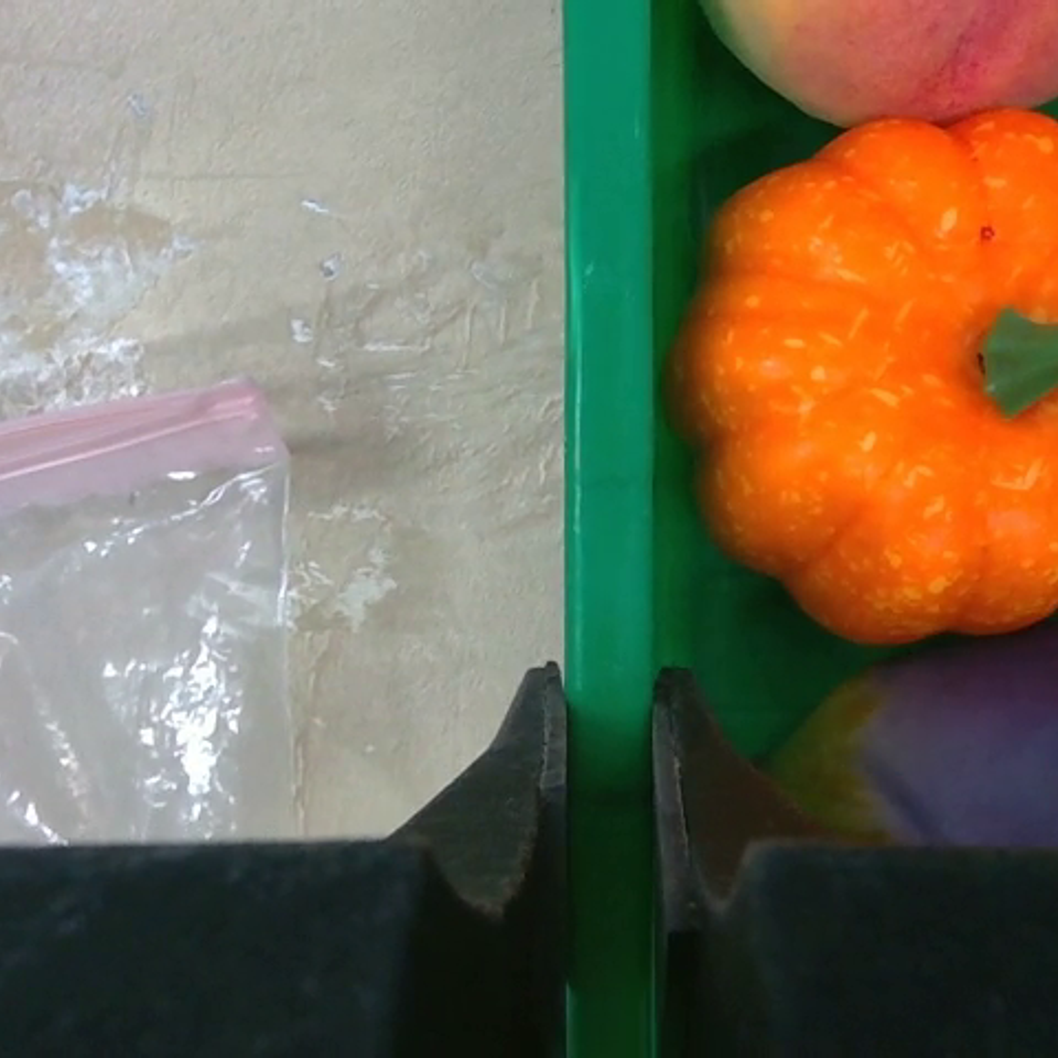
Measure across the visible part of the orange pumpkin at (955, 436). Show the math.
Real span ~ 7.7 cm
Edges: (916, 120), (980, 634)
Span in pixels = sqrt((980 - 916)**2 + (634 - 120)**2) = 518 px
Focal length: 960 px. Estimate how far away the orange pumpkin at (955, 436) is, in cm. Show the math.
Distance from the camera = focal length * real span / span in pixels = 960 * 7.7 / 518 = 14.3 cm
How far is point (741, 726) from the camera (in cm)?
17.8
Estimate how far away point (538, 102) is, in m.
0.194
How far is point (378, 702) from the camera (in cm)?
19.9
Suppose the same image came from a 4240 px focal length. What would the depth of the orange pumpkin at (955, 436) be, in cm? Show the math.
Distance from the camera = focal length * real span / span in pixels = 4240 * 7.7 / 518 = 63.0 cm
